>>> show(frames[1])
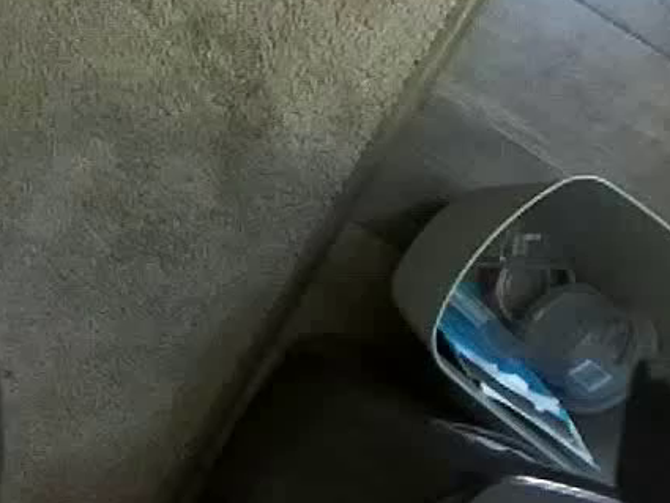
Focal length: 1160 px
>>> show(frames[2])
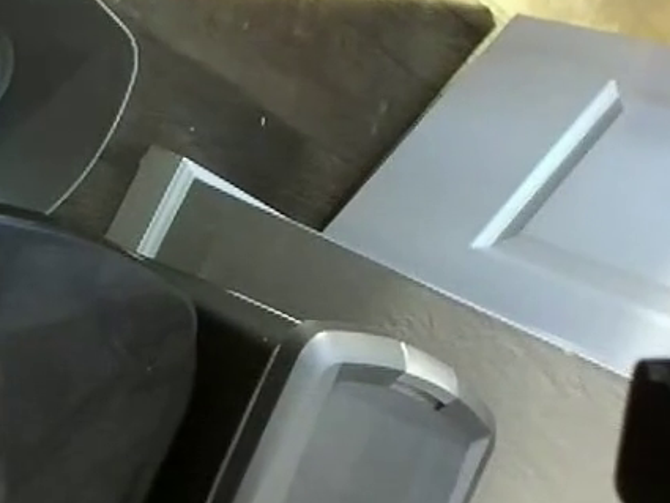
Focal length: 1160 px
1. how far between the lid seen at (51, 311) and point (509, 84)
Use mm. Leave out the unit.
1117
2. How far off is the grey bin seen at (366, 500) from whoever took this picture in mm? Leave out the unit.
851
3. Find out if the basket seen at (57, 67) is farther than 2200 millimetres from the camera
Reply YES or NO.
NO
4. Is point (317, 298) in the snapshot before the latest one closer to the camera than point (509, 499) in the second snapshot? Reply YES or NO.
NO
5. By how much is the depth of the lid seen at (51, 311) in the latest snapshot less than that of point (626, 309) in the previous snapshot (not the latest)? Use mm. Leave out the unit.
506
